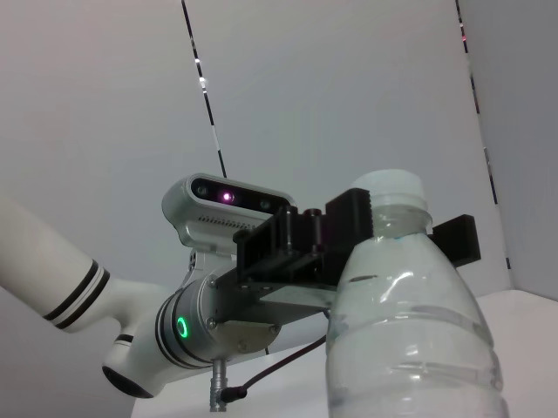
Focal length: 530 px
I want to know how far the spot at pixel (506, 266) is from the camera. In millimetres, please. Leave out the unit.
834
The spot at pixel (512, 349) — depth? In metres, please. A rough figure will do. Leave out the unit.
0.63
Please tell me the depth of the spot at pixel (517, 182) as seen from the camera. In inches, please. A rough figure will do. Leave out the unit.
30
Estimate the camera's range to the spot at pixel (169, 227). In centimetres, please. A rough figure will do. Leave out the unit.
77
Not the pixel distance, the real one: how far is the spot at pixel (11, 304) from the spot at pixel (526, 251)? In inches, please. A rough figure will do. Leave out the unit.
29
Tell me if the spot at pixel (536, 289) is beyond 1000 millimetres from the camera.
No
